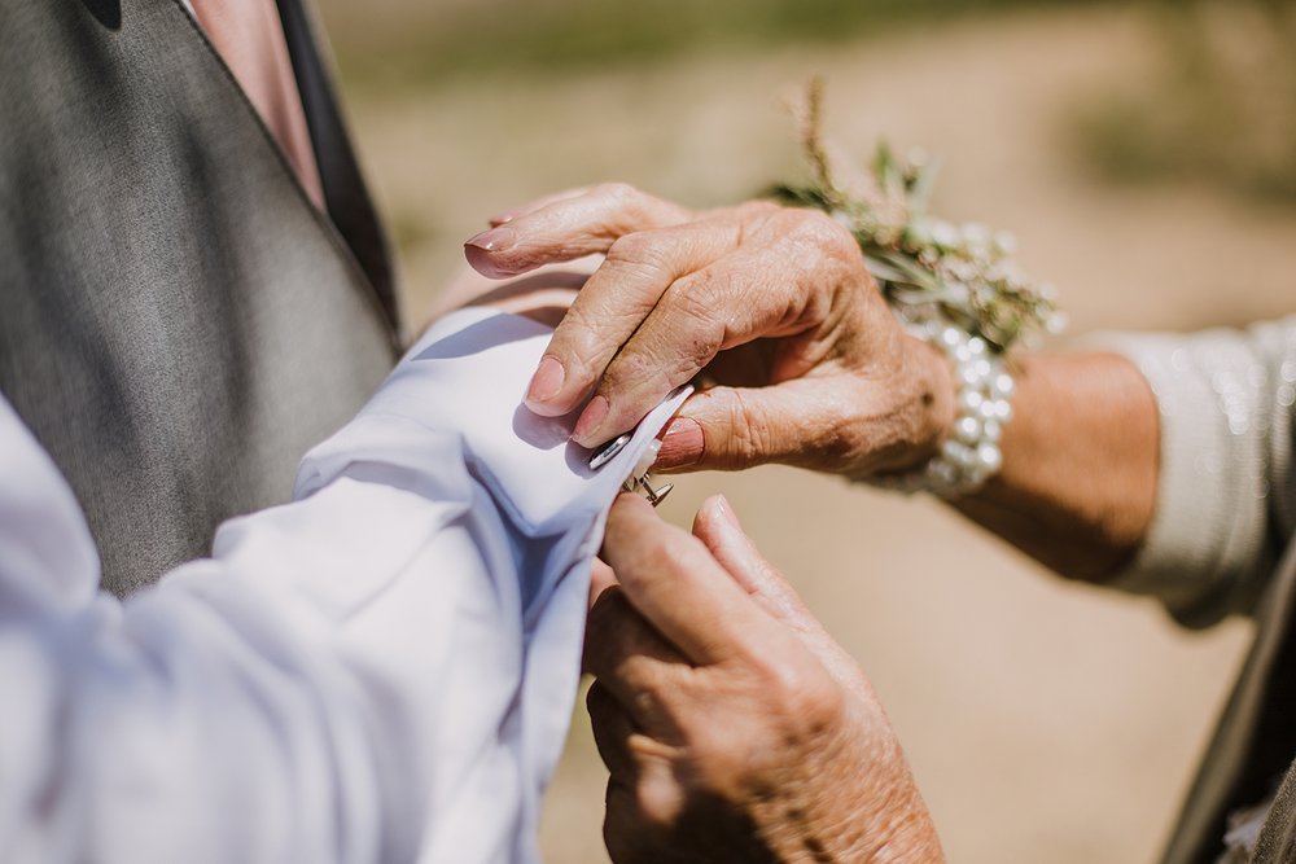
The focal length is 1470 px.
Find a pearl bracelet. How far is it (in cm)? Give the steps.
Pixel: (968, 419)
Opposite edges: (948, 498), (979, 337)
Size in pixels = √((979 − 948)² + (498 − 337)²) = 164 px
True size ≈ 5.3 cm
Distance = focal length × true size ÷ size in pixels = 1470 × 5.3 ÷ 164 = 47.5 cm
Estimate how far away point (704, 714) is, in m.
0.33
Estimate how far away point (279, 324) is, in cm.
42.1
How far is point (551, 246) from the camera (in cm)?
39.0
